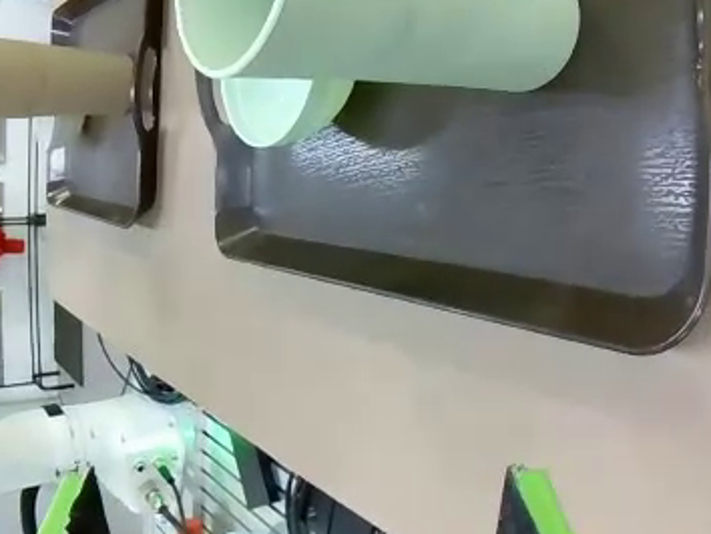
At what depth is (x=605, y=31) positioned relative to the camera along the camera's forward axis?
0.981ft

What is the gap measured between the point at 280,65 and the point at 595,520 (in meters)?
0.247

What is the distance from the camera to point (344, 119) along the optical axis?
0.449m

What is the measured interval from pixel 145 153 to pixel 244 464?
40.0 cm

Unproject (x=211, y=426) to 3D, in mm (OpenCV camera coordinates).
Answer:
(-193, 217, 960)

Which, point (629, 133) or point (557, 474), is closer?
point (629, 133)

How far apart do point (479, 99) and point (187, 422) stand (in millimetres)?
772

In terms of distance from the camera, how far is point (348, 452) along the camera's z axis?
475 mm

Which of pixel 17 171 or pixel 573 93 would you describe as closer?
pixel 573 93

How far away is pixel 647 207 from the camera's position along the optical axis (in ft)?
0.952

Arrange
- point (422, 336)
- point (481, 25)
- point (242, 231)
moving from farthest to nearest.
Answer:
point (242, 231) → point (422, 336) → point (481, 25)

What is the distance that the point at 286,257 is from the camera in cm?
48.1

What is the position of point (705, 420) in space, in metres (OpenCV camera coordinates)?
(0.146, 0.062, 0.274)

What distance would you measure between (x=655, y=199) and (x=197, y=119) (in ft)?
1.431

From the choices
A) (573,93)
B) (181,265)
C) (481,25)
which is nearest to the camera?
(481,25)

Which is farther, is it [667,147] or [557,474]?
[557,474]

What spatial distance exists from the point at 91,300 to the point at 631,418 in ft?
2.474

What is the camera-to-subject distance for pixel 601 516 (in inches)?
12.48

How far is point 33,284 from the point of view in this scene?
410.7 cm

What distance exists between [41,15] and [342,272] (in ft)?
13.364

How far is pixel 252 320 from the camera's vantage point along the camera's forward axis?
1.847 ft

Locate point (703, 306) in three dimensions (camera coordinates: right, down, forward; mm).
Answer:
(129, 14, 248)

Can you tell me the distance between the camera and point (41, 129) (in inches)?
156.40
